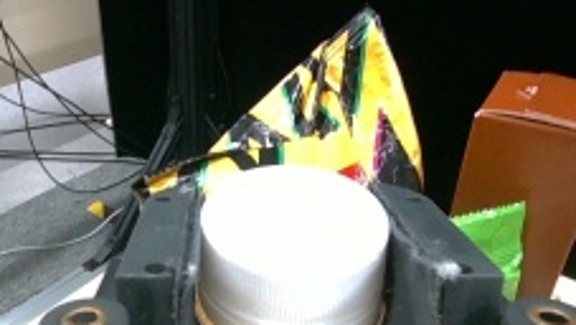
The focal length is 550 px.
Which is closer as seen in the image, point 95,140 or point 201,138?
point 201,138

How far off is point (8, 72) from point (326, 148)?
1390 millimetres

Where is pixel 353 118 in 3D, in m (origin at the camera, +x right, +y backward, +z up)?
(0.031, -0.275, 0.021)

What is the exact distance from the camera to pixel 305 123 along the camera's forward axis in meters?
0.25

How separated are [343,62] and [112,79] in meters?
1.09

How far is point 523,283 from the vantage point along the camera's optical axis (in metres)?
0.25

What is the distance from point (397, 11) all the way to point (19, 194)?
45.52 inches

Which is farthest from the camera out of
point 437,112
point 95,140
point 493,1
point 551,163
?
point 95,140

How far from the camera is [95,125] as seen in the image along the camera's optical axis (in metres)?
1.86

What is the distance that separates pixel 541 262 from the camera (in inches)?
9.59

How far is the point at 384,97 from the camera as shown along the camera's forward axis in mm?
275

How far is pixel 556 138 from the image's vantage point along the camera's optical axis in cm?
22.0

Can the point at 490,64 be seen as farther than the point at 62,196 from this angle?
No

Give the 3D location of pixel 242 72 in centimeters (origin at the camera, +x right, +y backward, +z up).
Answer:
(-11.3, -132.9, 21.5)

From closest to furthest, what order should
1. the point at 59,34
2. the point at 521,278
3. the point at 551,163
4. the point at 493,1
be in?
the point at 551,163
the point at 521,278
the point at 493,1
the point at 59,34

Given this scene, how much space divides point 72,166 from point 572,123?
5.466 ft

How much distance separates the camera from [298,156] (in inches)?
8.57

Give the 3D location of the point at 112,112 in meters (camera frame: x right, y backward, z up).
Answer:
(-0.433, -1.333, 0.122)

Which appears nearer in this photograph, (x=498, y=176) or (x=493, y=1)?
(x=498, y=176)

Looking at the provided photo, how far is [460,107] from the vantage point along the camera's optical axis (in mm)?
1081

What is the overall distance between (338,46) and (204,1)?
1.02m

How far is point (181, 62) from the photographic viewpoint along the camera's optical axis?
4.224ft

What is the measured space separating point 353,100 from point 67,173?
5.081 feet
